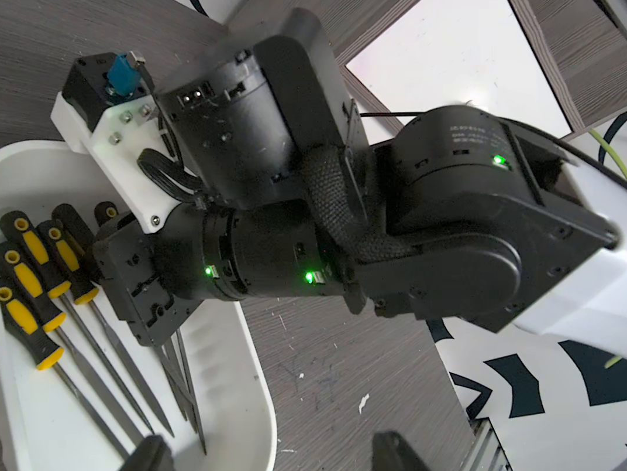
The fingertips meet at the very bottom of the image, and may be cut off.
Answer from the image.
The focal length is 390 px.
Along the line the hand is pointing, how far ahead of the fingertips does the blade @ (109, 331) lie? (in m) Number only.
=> 0.167
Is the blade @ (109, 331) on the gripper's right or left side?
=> left
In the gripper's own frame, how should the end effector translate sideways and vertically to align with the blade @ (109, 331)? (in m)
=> left by 0.116; down by 0.103
